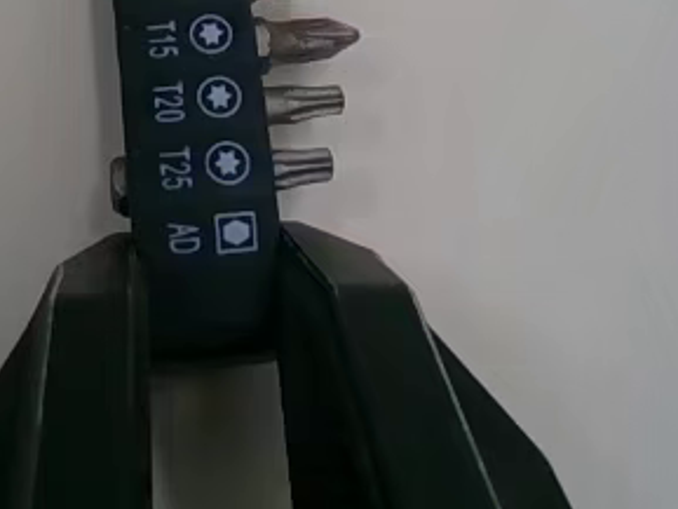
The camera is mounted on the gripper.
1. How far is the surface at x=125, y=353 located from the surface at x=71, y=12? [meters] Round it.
0.06 m
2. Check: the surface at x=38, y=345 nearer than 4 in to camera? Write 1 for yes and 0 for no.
1
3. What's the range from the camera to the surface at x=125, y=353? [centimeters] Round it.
7 cm
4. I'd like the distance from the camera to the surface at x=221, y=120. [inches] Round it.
4 in
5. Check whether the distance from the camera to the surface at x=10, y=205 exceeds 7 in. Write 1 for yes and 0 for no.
0
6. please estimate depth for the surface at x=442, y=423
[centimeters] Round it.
7 cm
